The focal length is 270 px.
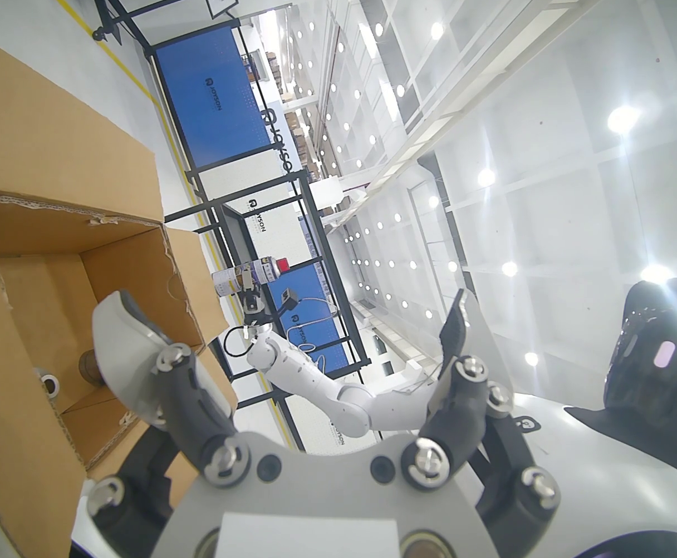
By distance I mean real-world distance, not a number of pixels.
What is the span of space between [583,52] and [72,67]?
4.462m

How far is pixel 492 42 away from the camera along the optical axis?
298.9 cm

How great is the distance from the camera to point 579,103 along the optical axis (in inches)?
109.59

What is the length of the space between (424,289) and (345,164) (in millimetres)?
3376

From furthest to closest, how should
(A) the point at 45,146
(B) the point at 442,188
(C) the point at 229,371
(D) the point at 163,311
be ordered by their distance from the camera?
(B) the point at 442,188
(C) the point at 229,371
(D) the point at 163,311
(A) the point at 45,146

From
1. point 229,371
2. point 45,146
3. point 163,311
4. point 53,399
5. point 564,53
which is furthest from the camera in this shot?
point 564,53

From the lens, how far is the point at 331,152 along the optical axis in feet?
19.833

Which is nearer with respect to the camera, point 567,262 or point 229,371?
point 229,371

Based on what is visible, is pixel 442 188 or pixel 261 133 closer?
pixel 261 133

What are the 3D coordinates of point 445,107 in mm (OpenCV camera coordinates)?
(1602, -2572, 3959)

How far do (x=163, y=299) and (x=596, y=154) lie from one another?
4.189 metres

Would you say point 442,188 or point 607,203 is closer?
point 607,203

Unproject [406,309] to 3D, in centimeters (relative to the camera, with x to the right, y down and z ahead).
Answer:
(166.7, 75.0, 657.6)

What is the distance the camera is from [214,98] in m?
2.957

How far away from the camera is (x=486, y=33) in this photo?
305.3 centimetres

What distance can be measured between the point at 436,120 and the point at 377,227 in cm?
275.9

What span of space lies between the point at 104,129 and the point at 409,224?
230.75 inches

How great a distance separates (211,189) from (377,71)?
3.461 meters

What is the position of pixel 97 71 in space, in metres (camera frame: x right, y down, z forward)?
(-1.748, -1.512, 1.698)

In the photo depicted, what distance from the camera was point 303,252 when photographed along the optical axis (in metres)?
3.241

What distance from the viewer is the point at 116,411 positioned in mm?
276

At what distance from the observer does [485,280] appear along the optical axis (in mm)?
4712

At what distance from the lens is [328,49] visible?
4677 millimetres
